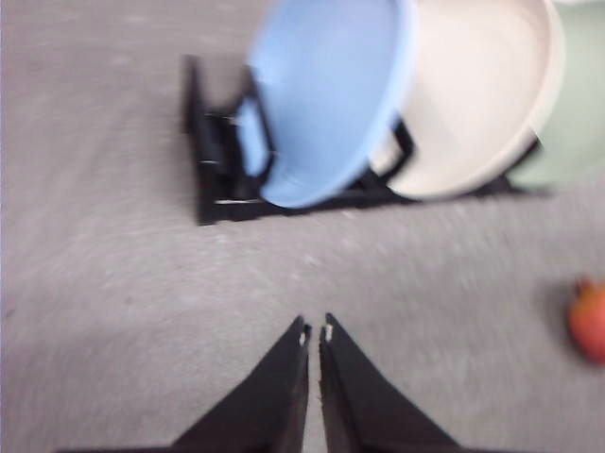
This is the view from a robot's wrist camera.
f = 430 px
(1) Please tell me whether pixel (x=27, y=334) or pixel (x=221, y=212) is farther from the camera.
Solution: pixel (x=221, y=212)
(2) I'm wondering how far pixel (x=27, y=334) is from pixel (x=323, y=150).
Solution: 9.7 inches
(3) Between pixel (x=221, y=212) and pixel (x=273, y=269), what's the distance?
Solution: 2.6 inches
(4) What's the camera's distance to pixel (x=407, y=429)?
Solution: 2.9 inches
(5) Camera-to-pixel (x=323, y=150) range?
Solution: 13.8 inches
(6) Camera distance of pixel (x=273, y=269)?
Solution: 14.3 inches
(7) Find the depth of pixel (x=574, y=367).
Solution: 15.1 inches
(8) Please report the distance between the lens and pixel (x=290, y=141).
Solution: 15.3 inches
